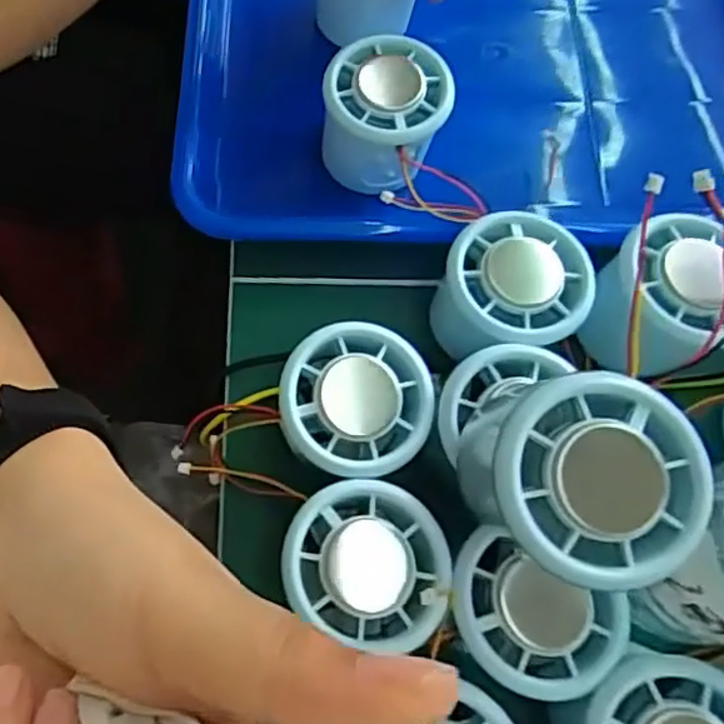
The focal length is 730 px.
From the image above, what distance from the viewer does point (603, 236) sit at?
13.26 inches

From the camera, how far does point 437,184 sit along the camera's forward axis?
322mm

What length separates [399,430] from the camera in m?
0.28

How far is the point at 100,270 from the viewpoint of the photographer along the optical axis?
2.519 ft

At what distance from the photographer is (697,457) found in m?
0.22

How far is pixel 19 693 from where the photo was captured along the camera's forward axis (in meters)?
0.15

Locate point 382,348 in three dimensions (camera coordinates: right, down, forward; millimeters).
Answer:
(5, -7, 283)

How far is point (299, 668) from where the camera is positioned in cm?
12.8

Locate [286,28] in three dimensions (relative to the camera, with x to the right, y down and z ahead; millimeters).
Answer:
(-54, -240, 490)

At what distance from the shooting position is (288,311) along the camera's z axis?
35.5 cm

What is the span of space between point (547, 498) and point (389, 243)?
0.480ft

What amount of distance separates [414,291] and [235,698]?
24.6 centimetres

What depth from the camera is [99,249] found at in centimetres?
75.0

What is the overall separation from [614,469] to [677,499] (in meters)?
0.04

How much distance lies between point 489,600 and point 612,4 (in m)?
0.33

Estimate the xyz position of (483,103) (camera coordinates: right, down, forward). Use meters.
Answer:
(0.062, -0.140, 0.388)

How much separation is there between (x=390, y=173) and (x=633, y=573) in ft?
0.64

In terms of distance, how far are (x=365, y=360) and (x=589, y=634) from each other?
115mm
